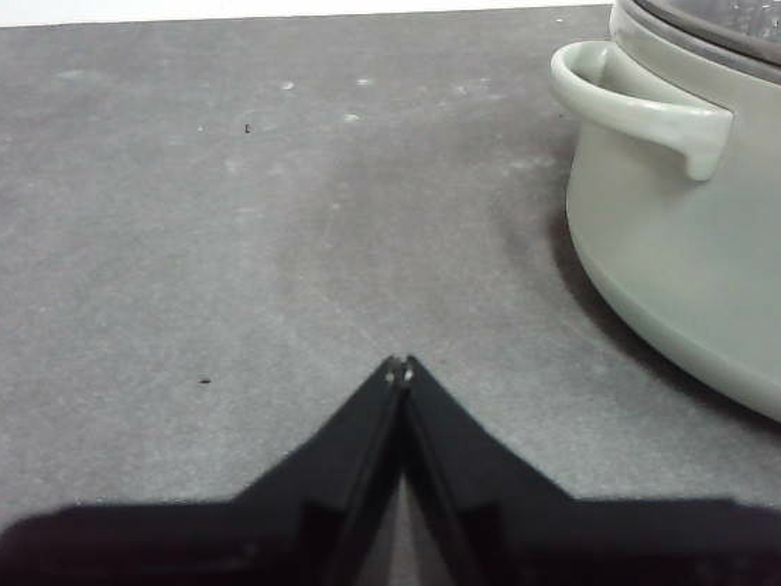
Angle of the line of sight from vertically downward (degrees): 50°
